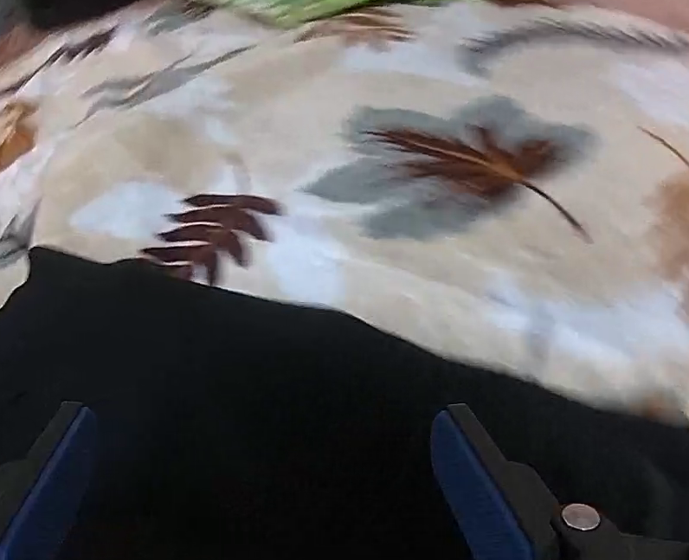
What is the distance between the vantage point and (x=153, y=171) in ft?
0.924

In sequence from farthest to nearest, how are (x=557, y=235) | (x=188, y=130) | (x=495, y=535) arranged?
(x=188, y=130)
(x=557, y=235)
(x=495, y=535)

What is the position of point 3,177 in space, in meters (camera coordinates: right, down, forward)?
(-0.250, -0.076, 0.331)

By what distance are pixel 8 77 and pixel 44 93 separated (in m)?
0.124

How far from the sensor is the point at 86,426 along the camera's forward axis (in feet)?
0.333

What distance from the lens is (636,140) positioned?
0.284 metres

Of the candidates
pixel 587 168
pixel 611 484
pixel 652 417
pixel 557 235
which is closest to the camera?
pixel 611 484

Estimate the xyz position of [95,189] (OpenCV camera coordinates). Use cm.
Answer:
(-13.5, -5.0, 26.6)

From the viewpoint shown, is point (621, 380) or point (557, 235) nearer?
point (621, 380)

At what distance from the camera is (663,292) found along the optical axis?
0.712 feet

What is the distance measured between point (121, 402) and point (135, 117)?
187mm

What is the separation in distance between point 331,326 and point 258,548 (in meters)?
0.081

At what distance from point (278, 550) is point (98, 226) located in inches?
7.67

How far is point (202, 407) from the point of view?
0.175 meters

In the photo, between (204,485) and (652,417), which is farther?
(652,417)

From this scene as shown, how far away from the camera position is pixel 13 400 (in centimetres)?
18.1

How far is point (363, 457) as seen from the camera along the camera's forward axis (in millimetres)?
159

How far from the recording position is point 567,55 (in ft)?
1.148

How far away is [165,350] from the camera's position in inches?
7.45

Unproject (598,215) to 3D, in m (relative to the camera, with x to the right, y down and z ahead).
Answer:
(0.131, -0.031, 0.251)

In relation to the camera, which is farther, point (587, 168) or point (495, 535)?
point (587, 168)

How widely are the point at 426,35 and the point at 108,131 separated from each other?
24.6 cm

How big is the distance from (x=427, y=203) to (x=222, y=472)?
0.550 ft
